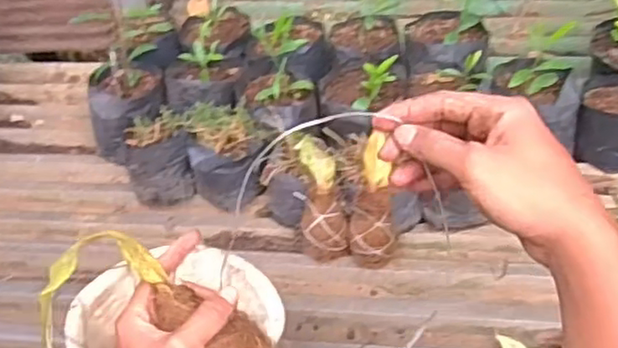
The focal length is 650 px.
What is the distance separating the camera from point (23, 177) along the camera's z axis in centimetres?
122.5

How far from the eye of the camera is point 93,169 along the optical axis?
1228mm

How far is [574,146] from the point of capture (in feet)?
3.643

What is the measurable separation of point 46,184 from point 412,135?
38.32 inches

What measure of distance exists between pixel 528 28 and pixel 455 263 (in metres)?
0.680

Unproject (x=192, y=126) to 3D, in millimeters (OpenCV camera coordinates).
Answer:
(-200, -79, 1107)

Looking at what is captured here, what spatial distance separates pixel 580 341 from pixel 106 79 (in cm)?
100.4

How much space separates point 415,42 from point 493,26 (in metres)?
0.345

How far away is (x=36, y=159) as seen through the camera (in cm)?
125.5

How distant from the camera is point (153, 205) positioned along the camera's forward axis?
44.96 inches

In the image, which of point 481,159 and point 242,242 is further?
point 242,242

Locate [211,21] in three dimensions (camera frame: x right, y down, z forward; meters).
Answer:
(-0.194, -0.300, 1.292)

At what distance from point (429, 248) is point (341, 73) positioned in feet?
1.145

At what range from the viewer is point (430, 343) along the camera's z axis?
35.84 inches

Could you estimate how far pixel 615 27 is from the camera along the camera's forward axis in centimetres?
116.8

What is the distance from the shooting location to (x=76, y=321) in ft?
2.530

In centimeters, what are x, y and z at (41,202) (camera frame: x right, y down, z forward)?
(-49.4, 5.3, 118.1)

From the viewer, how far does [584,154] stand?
1.123 meters

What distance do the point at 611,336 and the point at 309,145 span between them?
2.304 feet
